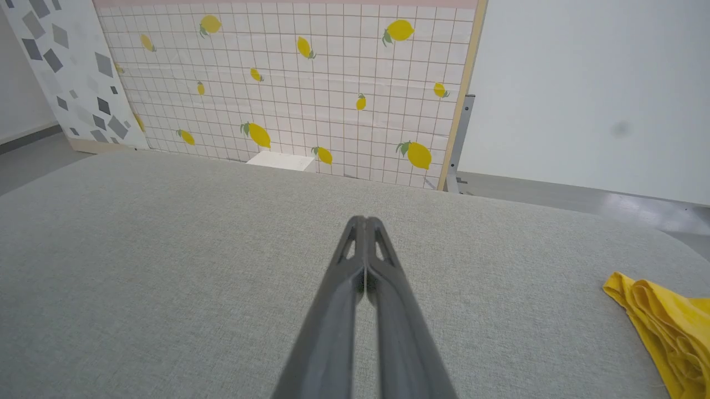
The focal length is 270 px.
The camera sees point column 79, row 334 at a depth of 21.8cm.
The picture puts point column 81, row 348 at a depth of 21.0cm.
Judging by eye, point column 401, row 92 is 82.0cm from the camera.
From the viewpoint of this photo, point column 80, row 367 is 19.9cm away.
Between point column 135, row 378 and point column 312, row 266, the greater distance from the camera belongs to point column 312, row 266.
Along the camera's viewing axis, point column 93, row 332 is 22.0cm out.
